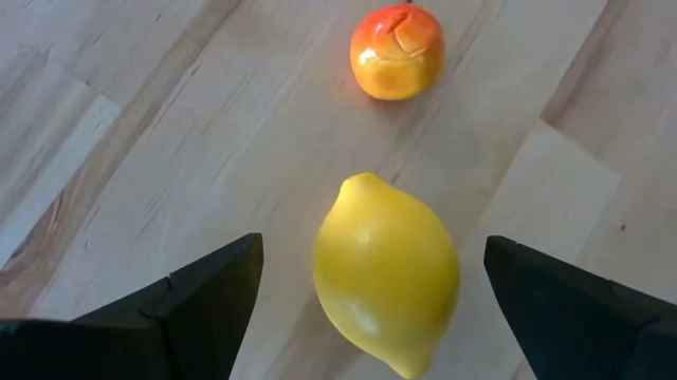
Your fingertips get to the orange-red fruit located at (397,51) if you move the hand one centimetre right, six centimetres up and two centimetres forward.
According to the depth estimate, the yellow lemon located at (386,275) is nine centimetres from the camera.
